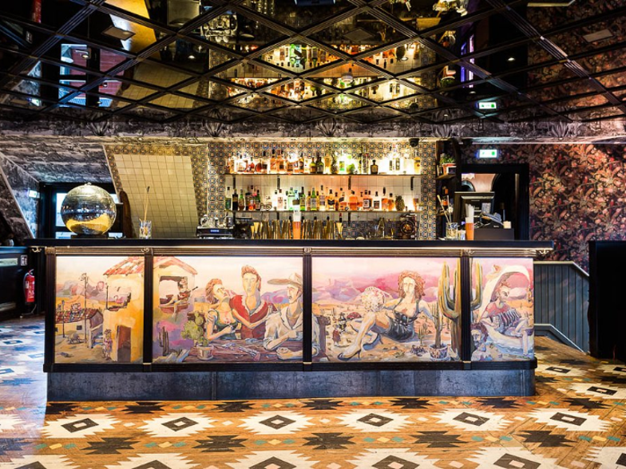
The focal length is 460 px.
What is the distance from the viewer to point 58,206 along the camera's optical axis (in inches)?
392

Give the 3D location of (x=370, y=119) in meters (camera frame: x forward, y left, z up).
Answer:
(7.45, -0.93, 1.85)

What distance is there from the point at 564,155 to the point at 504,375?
18.9ft

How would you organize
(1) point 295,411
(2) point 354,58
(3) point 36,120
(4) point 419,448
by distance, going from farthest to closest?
(3) point 36,120 > (2) point 354,58 > (1) point 295,411 > (4) point 419,448

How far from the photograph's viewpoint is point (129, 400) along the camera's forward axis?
11.2ft

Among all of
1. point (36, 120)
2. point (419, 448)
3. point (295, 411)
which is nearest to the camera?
point (419, 448)

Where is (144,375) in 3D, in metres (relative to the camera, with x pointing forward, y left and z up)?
(3.43, 1.26, -1.06)

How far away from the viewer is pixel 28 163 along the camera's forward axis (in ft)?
28.3

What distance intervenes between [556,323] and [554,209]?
1922mm

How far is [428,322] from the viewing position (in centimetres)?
359

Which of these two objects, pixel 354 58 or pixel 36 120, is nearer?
pixel 354 58

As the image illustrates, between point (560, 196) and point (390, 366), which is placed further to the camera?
point (560, 196)

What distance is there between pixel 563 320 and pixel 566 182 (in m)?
2.34

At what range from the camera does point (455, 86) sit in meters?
5.74

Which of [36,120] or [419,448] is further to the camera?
[36,120]

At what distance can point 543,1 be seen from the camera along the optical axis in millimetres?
5909

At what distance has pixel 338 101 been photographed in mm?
7569

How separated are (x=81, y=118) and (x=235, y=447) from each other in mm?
6250

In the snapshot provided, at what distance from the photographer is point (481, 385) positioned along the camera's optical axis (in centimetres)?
366

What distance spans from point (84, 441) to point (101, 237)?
1512mm

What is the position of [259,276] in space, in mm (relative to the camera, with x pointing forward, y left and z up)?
(3479, 402, -316)

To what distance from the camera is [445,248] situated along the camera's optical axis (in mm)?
3591

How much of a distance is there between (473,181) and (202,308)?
32.8 ft
